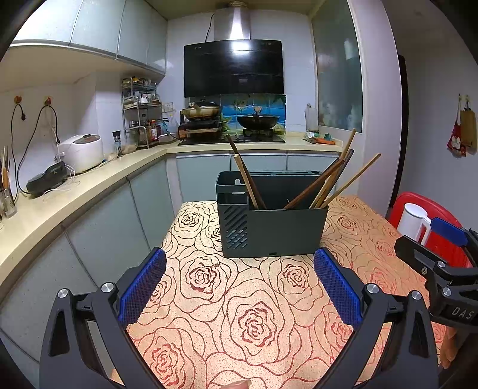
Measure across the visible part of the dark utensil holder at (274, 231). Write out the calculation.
Physical span ≈ 20.3 cm
Edges: (218, 214), (327, 212)
Span in pixels = √((327 − 218)² + (214 − 212)²) = 109 px
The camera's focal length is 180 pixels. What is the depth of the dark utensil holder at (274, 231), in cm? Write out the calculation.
Distance = focal length × physical span ÷ span in pixels = 180 × 20.3 ÷ 109 = 33.5 cm
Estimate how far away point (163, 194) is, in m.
1.154
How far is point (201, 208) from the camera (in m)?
0.575
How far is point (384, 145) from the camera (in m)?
0.776
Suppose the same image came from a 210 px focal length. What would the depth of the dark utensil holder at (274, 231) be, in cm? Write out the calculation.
Distance = focal length × physical span ÷ span in pixels = 210 × 20.3 ÷ 109 = 39.1 cm
